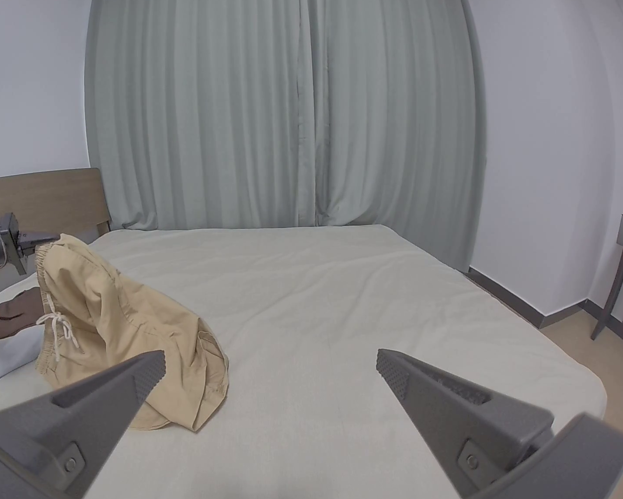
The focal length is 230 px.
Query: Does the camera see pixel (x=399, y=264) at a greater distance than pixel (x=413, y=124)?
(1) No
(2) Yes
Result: 1
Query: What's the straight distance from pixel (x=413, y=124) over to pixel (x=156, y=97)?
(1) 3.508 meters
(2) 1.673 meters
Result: 2
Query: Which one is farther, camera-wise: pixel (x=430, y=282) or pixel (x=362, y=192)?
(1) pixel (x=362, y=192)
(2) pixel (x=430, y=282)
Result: 1
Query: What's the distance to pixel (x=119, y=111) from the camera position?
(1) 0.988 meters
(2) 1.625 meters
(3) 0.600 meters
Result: 1
